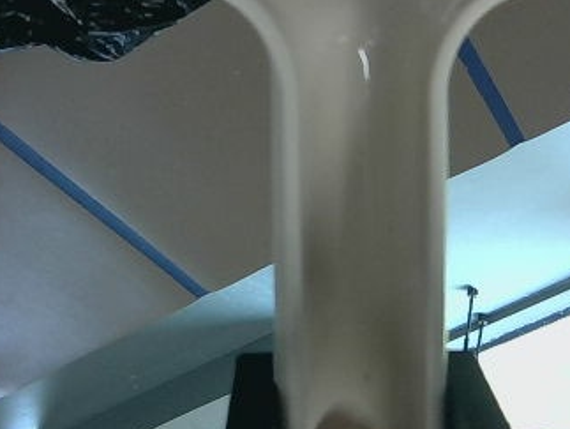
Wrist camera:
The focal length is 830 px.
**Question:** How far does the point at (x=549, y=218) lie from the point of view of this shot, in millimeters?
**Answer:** approx. 1771 mm

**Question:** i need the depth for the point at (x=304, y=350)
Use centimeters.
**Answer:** approx. 15.0 cm

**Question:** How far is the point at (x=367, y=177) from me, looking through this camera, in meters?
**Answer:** approx. 0.150 m

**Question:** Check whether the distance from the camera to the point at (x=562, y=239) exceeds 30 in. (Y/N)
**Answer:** Y

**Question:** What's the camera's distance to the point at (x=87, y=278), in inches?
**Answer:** approx. 21.7 in

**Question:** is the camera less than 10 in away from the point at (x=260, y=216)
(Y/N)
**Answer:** N

